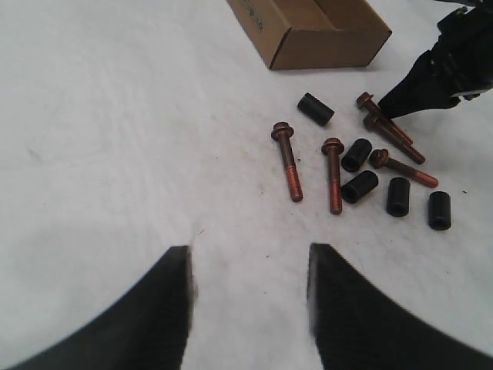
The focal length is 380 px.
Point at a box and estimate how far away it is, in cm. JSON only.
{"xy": [324, 46], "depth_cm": 40.5}
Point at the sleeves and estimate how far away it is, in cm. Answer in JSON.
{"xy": [356, 154], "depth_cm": 34.0}
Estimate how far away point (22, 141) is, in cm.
25.0
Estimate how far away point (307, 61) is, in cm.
41.1
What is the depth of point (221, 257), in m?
0.250
